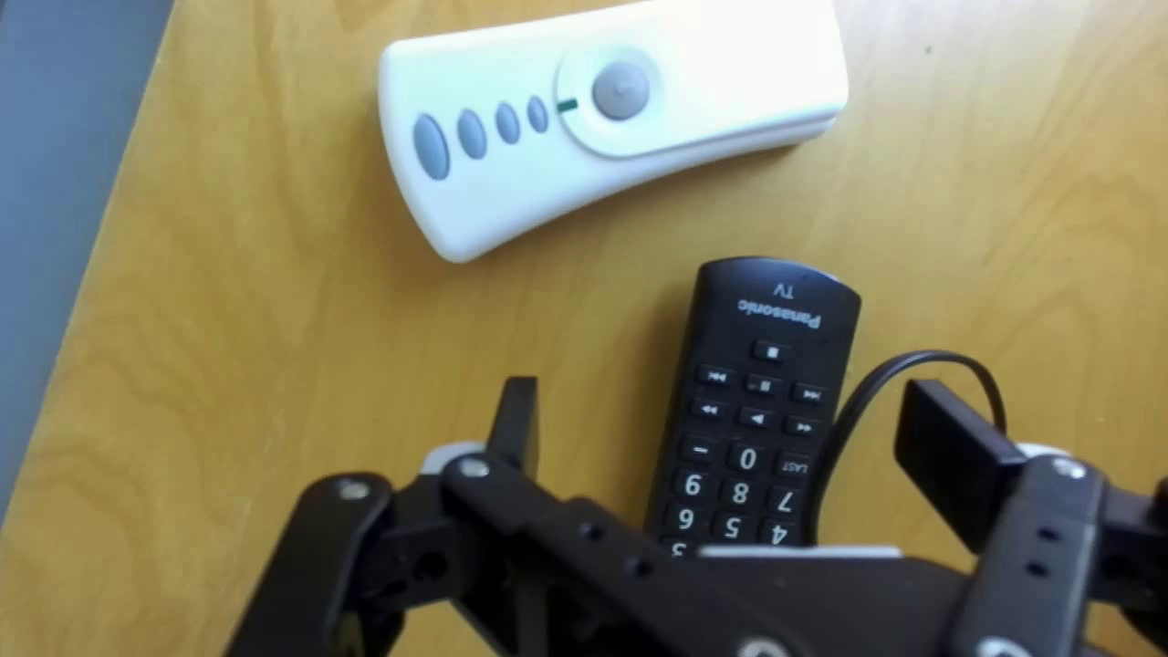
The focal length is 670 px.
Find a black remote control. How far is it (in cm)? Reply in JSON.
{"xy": [772, 311], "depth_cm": 19.8}
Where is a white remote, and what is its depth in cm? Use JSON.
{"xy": [545, 112], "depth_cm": 17.7}
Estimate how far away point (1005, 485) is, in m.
0.121
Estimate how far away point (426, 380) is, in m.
0.214
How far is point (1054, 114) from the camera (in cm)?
22.7
